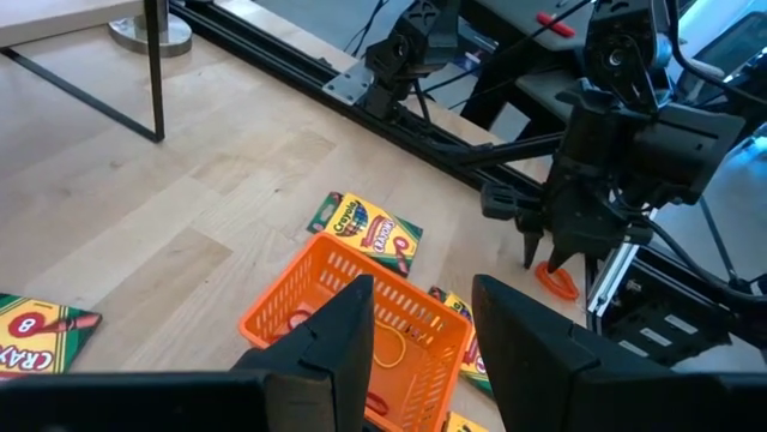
Query: Fingertips to the yellow-and-green crayon box at pixel x=363, y=226, what's the distance?
Result: approximately 31.1 centimetres
Query: What's the vertical misalignment between the gripper heading and the orange tray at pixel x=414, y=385, seen in the wrist cam?
Result: down: 18.7 centimetres
Query: Along the approach direction, how far must the gripper still advance to reach the orange tray?
Result: approximately 16.2 centimetres
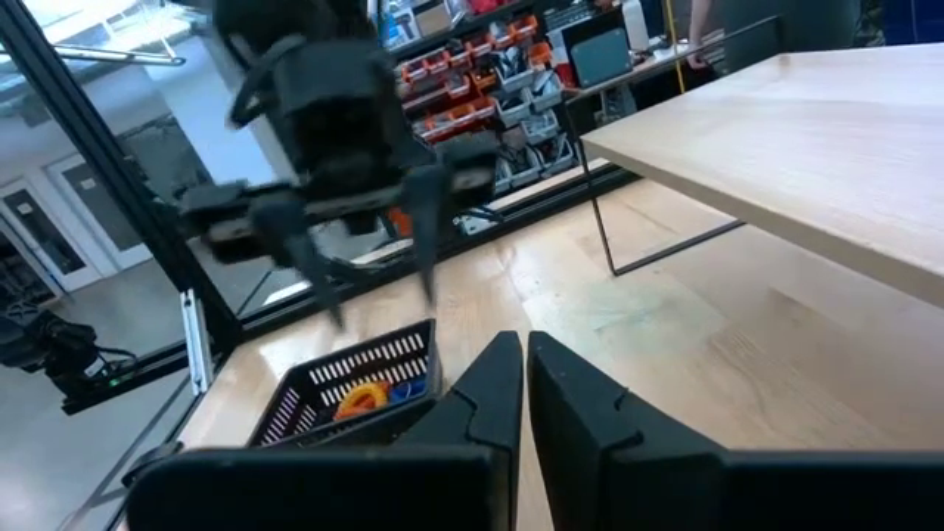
Query: Fingertips to the black tray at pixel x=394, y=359, what's the distance?
Result: approximately 35.3 centimetres
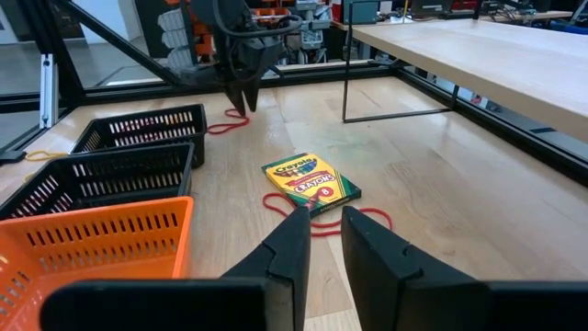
Query: Fingertips to the black tray at pixel x=170, y=125, what's the distance?
Result: approximately 40.4 centimetres
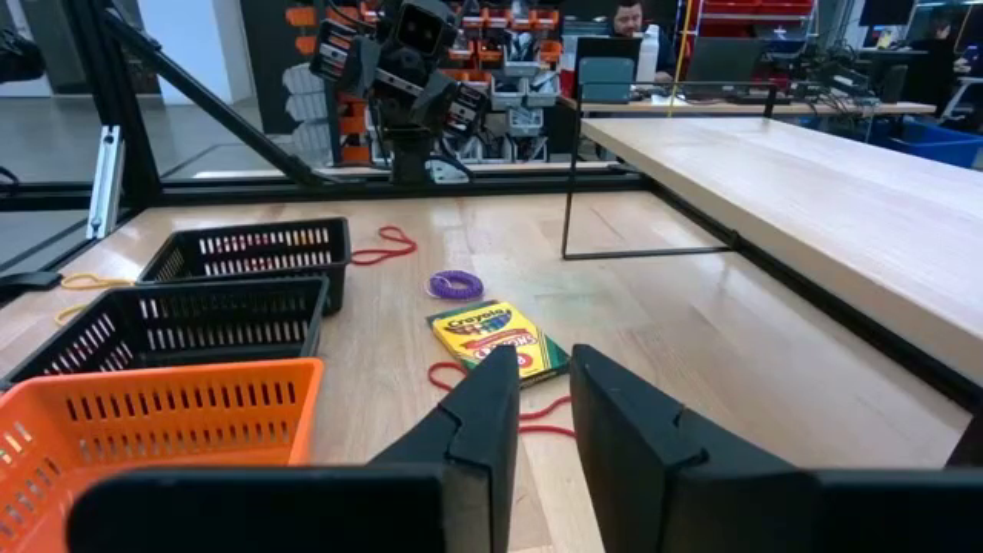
Query: Fingertips to the orange tray at pixel x=108, y=423, what's the distance?
Result: approximately 28.1 centimetres
